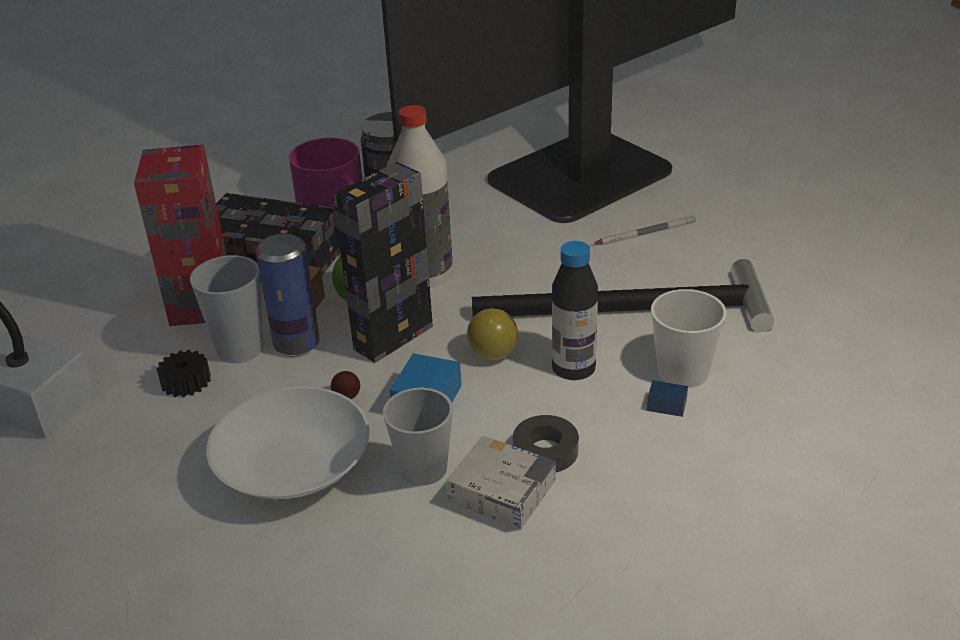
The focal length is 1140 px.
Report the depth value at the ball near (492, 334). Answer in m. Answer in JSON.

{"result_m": 1.22}

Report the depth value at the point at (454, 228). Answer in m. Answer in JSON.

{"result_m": 1.48}

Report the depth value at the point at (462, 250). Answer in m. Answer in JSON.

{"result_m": 1.44}

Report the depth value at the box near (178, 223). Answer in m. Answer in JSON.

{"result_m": 1.25}

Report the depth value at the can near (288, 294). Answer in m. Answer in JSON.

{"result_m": 1.22}

